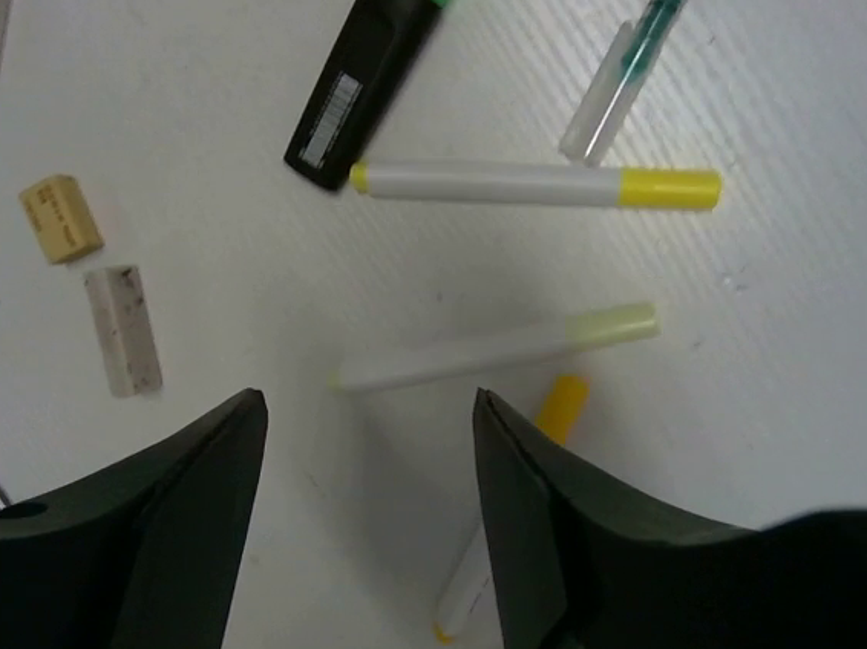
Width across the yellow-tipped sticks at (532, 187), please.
13 millimetres.
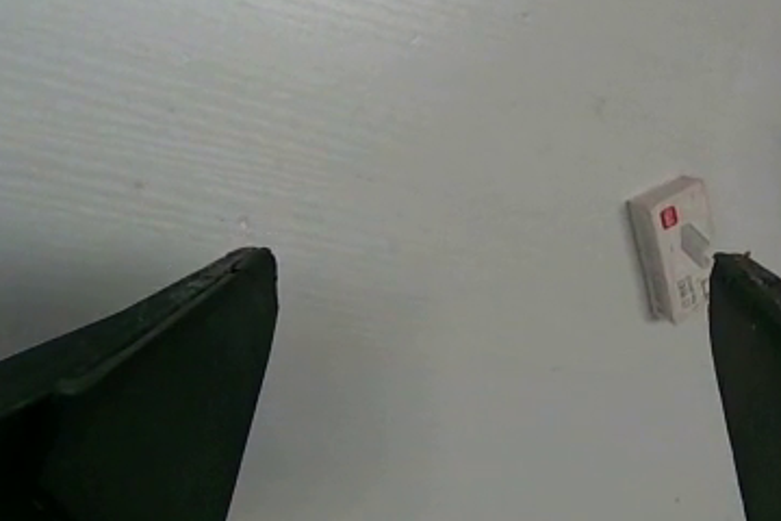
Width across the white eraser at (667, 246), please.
30 millimetres.
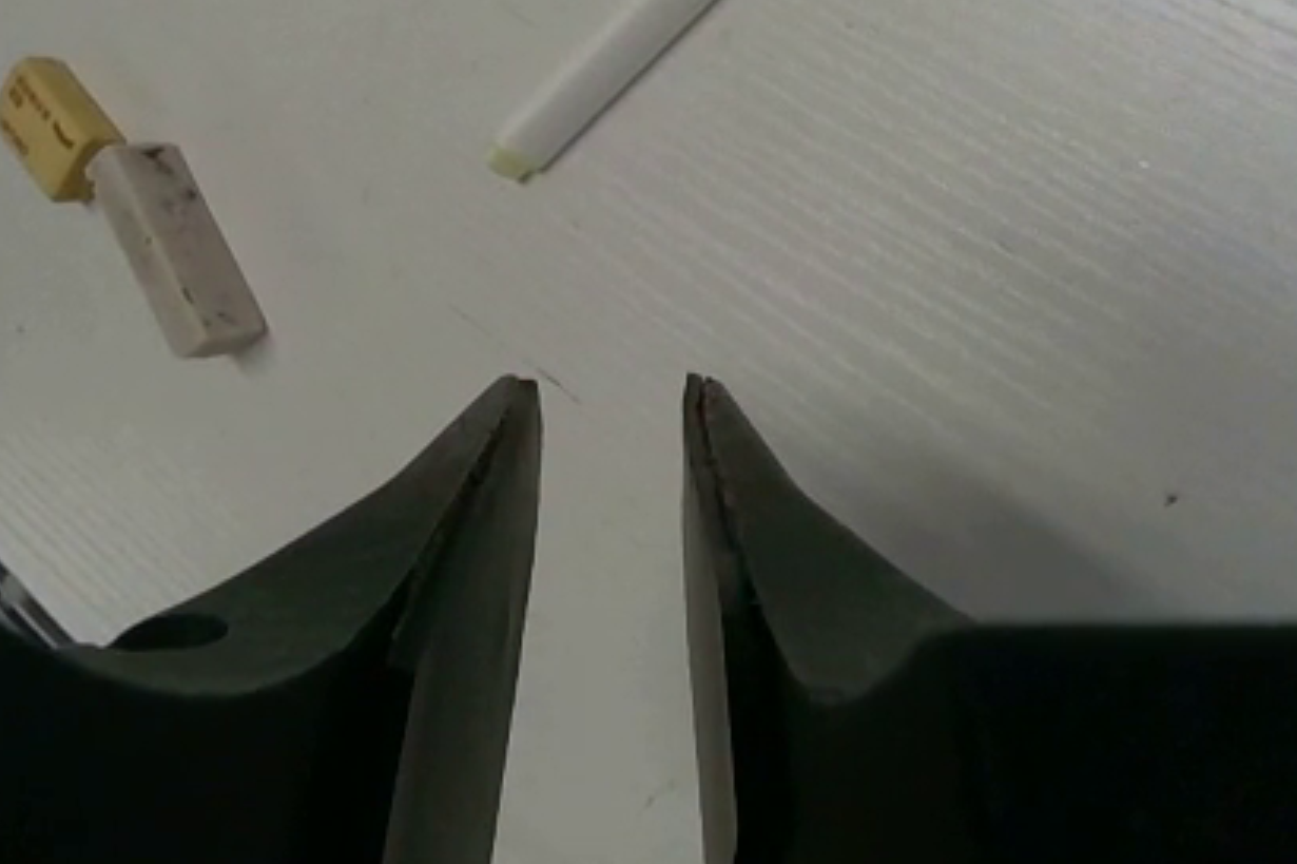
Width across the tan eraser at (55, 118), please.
24 millimetres.
